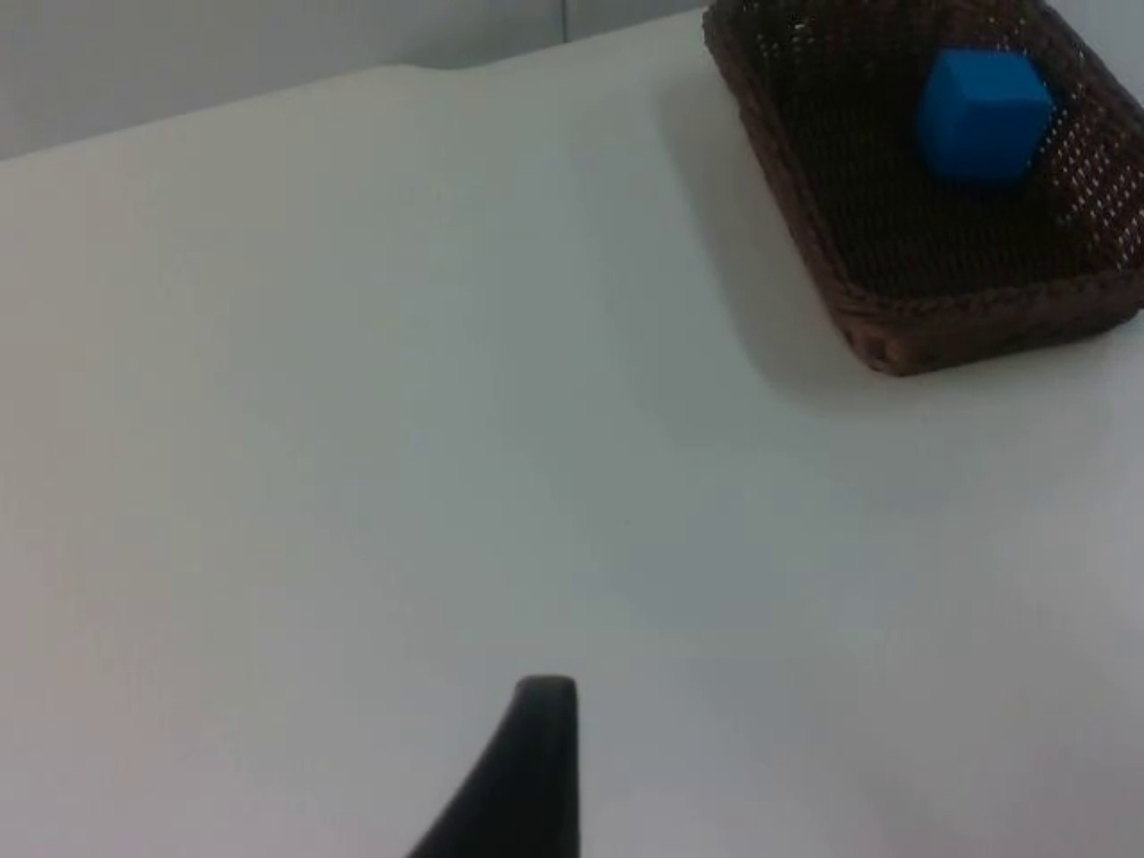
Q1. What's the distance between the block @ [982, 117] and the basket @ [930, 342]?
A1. Just about 0.162 m.

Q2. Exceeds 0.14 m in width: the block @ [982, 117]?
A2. no

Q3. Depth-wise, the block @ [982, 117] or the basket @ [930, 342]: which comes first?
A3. The basket, I think.

